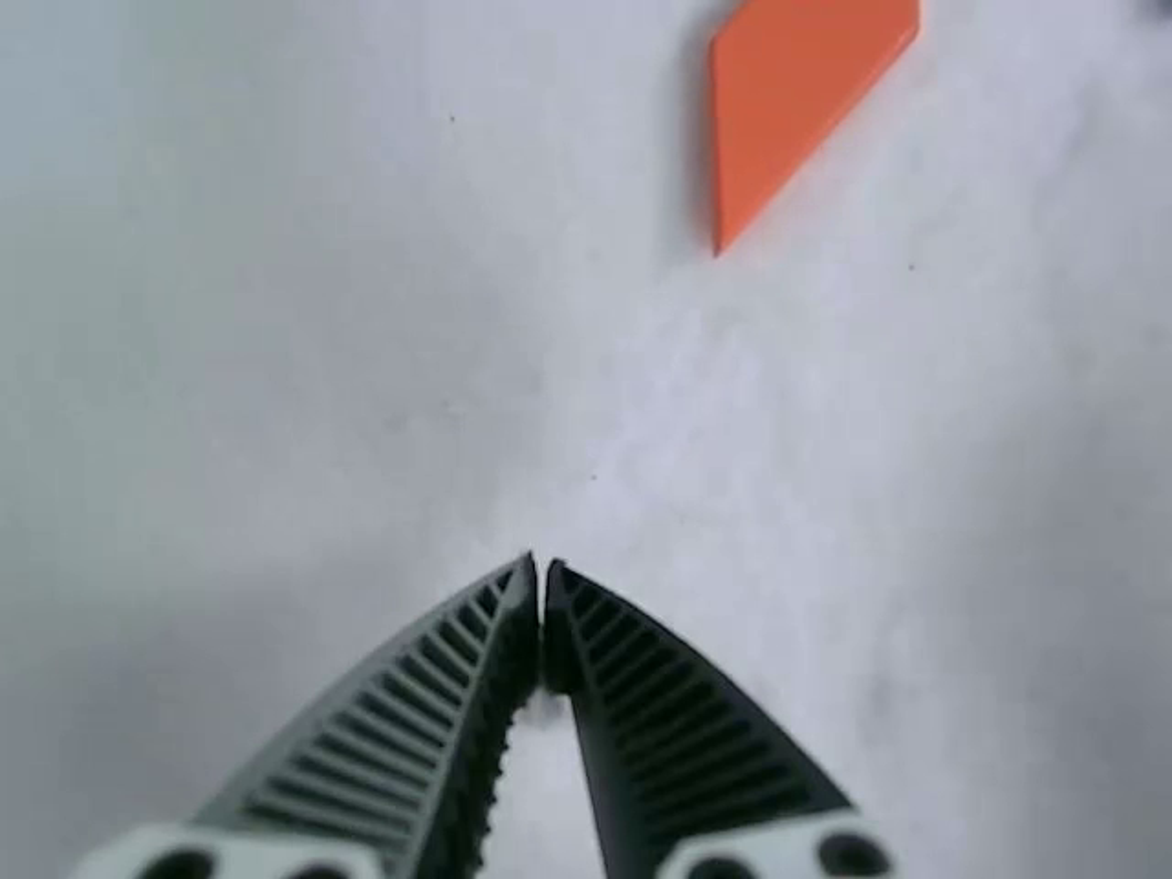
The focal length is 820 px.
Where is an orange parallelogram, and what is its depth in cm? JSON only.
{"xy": [806, 92], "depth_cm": 13.5}
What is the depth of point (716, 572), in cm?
15.1
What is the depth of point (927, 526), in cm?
14.8
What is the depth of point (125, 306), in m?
0.15
